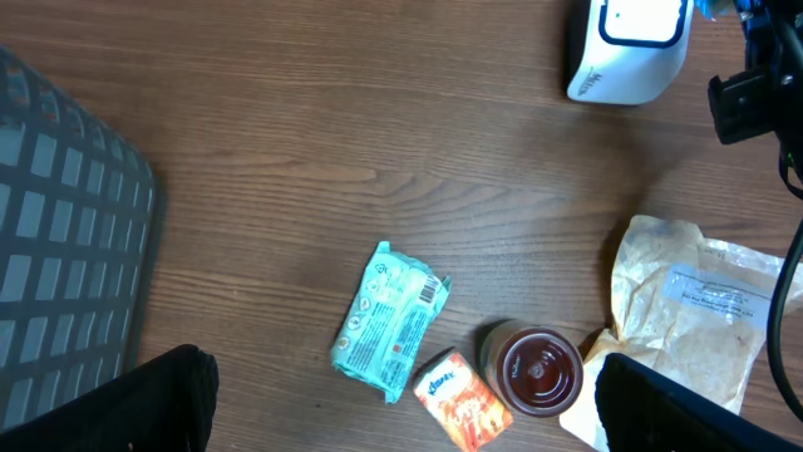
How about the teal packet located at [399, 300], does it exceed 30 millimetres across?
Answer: yep
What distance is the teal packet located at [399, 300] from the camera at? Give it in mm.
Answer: 365 millimetres
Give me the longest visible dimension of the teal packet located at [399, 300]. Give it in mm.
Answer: 114 millimetres
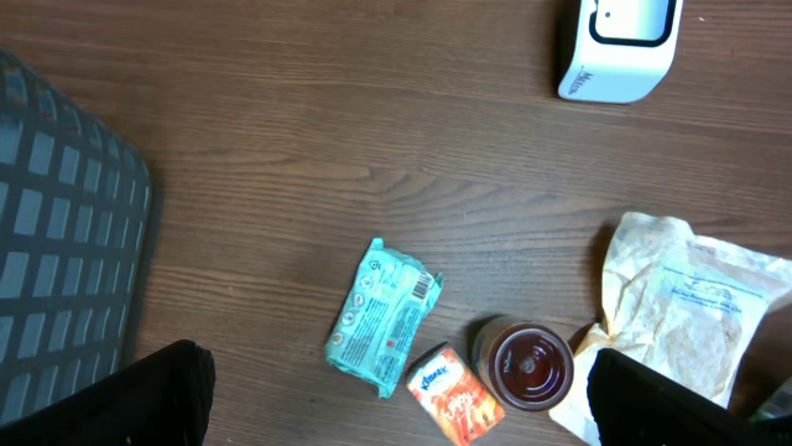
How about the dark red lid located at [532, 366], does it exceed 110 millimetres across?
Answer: nope
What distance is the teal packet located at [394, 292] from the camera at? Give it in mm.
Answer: 367 millimetres
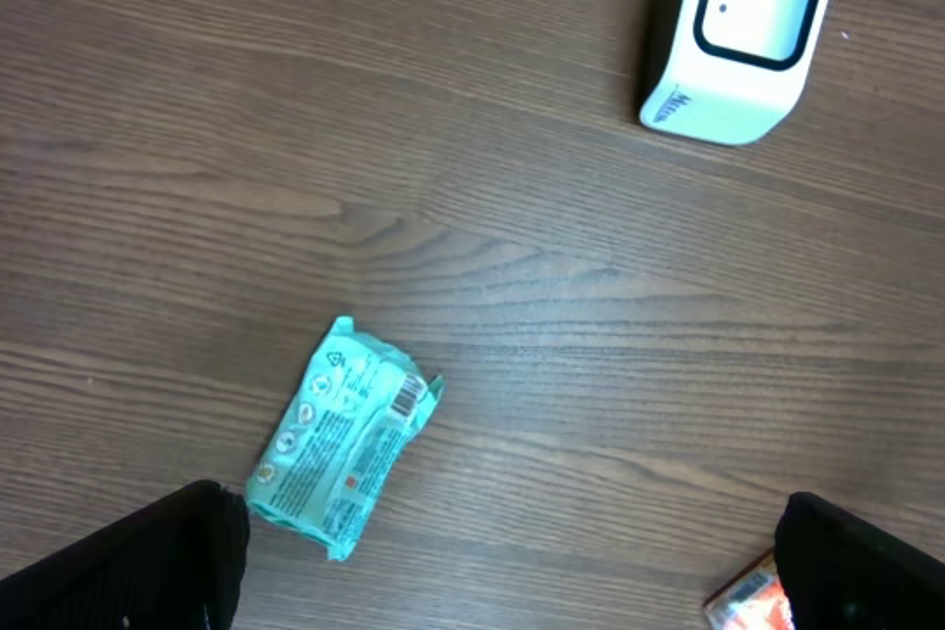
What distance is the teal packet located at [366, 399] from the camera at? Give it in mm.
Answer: 333 millimetres
